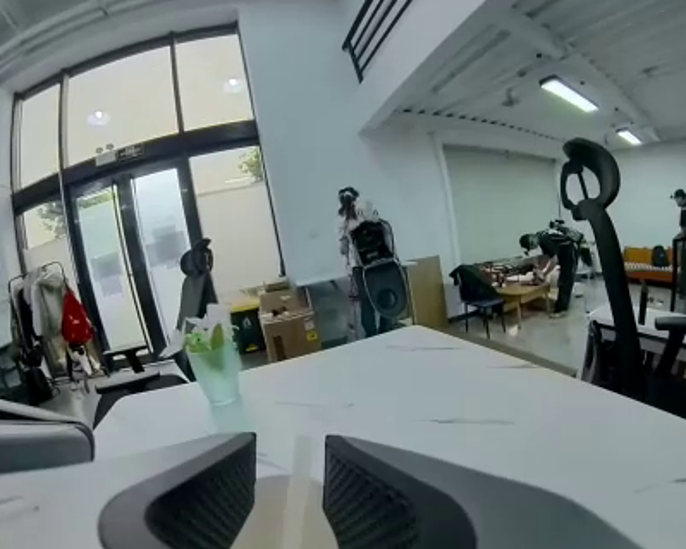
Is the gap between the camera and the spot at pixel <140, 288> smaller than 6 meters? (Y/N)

Y

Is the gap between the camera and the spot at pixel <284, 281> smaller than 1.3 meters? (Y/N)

N

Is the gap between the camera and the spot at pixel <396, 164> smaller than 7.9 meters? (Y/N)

Y

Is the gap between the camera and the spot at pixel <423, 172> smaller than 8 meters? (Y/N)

Y

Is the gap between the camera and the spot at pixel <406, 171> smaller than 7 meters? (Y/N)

Y

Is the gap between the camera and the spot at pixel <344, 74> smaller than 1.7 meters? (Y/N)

N

